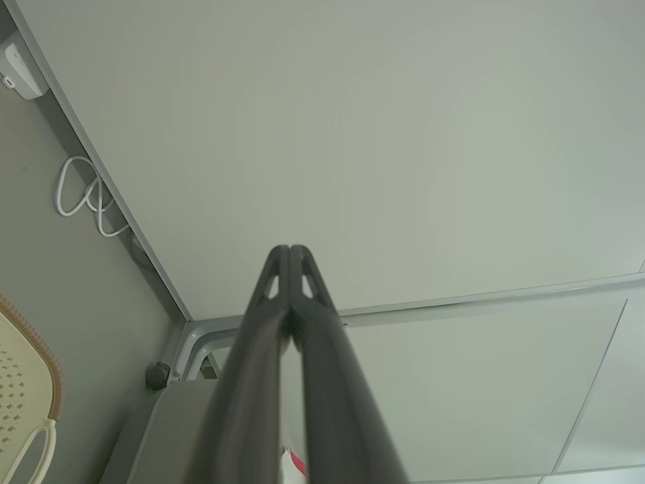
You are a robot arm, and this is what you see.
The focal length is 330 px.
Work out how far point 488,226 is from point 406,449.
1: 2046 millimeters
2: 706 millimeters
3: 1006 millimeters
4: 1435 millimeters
3
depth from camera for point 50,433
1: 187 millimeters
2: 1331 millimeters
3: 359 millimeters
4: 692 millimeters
3
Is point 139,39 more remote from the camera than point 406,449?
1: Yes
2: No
2
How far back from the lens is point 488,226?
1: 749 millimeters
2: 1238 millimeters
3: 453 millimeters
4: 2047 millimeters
1
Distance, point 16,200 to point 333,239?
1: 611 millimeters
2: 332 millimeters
1
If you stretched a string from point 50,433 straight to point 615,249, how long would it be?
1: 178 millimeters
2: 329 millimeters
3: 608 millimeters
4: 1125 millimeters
4
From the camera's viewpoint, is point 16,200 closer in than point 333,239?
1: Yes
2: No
1
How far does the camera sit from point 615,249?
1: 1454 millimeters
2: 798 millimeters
2
